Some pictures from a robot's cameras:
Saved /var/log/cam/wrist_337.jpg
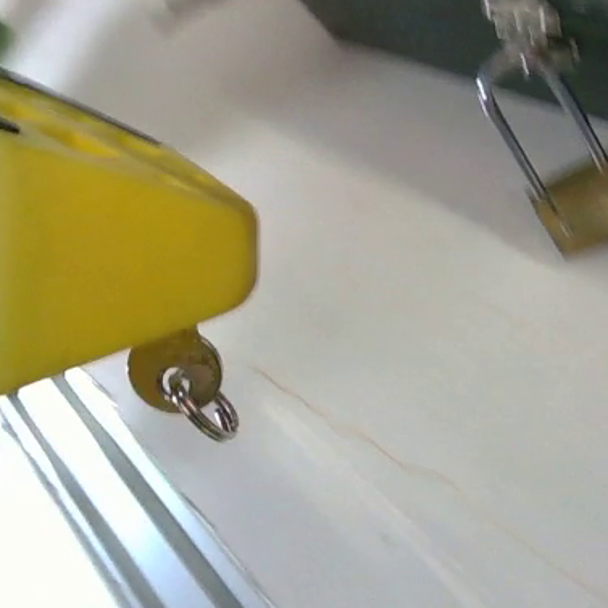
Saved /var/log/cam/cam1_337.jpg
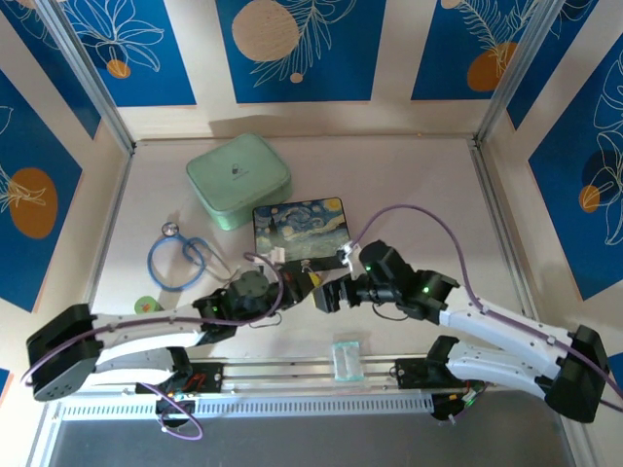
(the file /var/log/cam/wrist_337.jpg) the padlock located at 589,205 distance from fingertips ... 15 centimetres.
